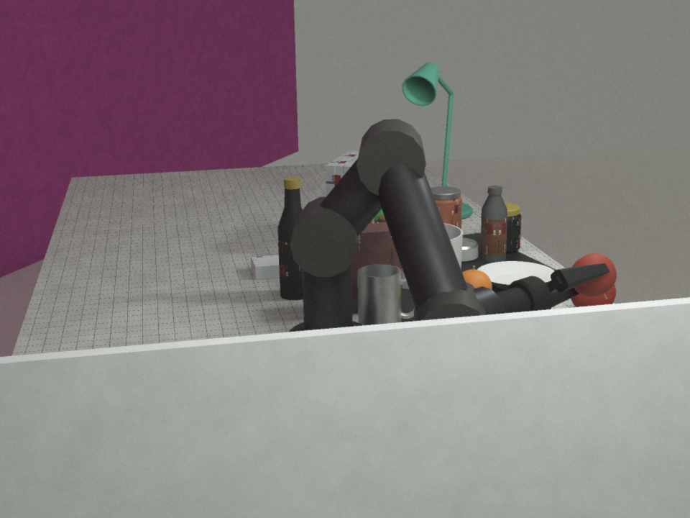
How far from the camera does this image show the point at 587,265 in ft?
4.92

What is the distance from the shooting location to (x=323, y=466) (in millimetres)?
1201

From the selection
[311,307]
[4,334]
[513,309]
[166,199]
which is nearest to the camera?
[513,309]

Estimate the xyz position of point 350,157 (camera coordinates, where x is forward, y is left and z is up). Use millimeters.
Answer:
(2122, -12, 219)

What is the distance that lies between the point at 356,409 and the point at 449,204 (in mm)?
1059

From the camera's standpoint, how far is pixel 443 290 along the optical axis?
4.506 ft

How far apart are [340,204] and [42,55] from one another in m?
3.32

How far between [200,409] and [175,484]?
3.95 inches

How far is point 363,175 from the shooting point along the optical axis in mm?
1479

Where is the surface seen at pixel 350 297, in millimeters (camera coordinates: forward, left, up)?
(1585, -9, -62)

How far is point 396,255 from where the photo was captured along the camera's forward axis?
1.78 metres

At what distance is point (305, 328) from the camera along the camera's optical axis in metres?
1.60

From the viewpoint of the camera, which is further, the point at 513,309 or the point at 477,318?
the point at 513,309

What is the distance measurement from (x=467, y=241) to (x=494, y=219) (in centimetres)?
8.7

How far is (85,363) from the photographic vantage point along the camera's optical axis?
1105 mm

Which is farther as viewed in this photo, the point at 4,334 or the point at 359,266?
the point at 4,334

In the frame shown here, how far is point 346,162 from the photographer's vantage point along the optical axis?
2077 millimetres

